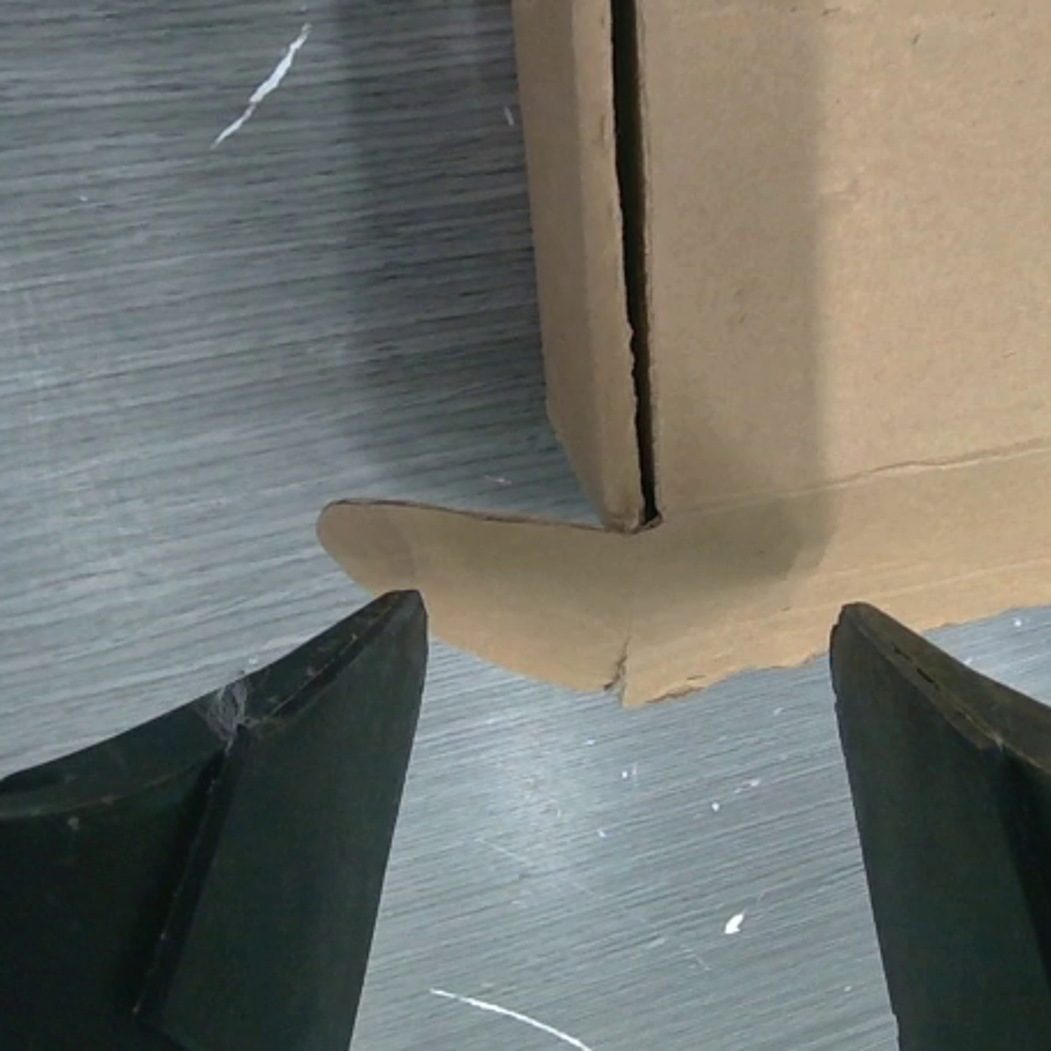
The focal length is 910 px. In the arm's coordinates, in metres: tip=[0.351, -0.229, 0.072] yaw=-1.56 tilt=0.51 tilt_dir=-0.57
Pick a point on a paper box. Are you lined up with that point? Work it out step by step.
Paper box: pixel (957, 256)
Spot straight below the gripper: (618, 603)
Gap right in the picture ≈ 0.050 m
Gap up in the picture ≈ 0.055 m
Picture right, in the arm's axes = (cos(yaw), sin(yaw)) = (cos(-1.56), sin(-1.56)) = (0.011, -1.000)
Picture up, in the arm's axes = (-sin(yaw), cos(yaw)) = (1.000, 0.011)
Move = gap right × picture right + gap up × picture up = 0.050 × (0.011, -1.000) + 0.055 × (1.000, 0.011) = (0.056, -0.049) m
Target = tip + move = (0.351, -0.229) + (0.056, -0.049) = (0.407, -0.278) m
Distance to move = √(0.056² + (-0.049)²) = 0.074 m
Lined up (within 0.02 m)? 0.074 ≥ 0.02, so no
